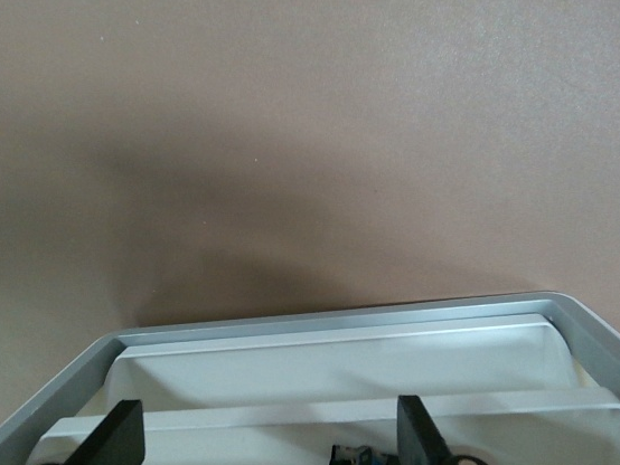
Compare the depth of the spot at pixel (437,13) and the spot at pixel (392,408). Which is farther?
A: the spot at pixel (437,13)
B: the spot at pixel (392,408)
A

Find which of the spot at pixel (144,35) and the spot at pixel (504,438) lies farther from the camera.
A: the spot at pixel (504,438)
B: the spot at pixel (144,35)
B

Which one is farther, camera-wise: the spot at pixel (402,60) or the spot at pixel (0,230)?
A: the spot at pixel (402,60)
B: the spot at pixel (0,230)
B

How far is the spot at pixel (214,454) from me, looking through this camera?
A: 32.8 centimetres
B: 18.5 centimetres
B

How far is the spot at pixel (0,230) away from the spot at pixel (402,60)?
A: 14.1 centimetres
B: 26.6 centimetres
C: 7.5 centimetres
B

